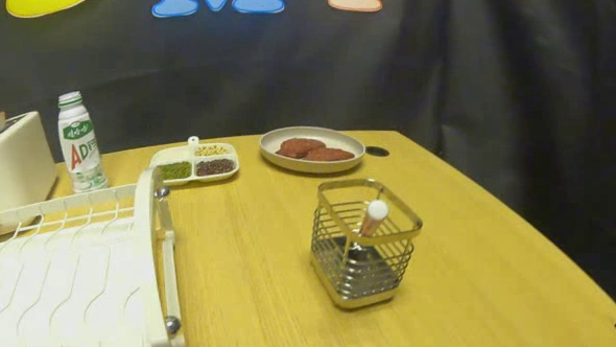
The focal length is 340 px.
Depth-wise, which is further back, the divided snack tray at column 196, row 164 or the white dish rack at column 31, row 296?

In this photo, of the divided snack tray at column 196, row 164 and the white dish rack at column 31, row 296, the more distant one is the divided snack tray.

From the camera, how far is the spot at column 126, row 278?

From where the picture was taken, the spot at column 126, row 278 is about 0.295 m away.

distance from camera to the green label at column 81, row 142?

The green label at column 81, row 142 sits 0.427 m from the camera.

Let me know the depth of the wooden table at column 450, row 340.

The estimated depth of the wooden table at column 450, row 340 from the camera is 0.250 m.

